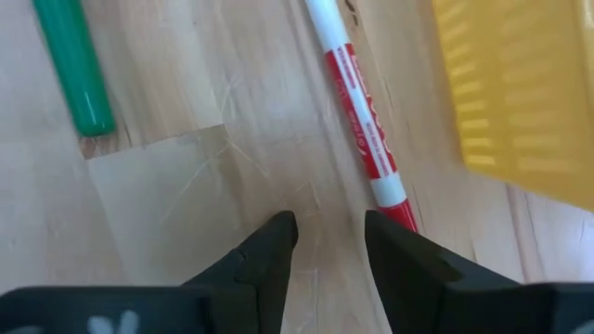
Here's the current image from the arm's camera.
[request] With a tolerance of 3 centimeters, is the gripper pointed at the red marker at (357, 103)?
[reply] No.
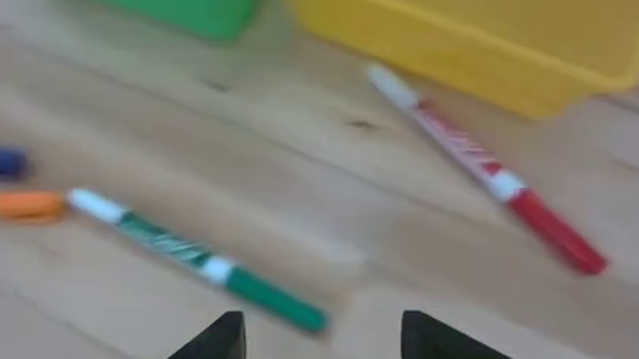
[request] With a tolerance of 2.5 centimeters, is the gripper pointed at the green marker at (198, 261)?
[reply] No.
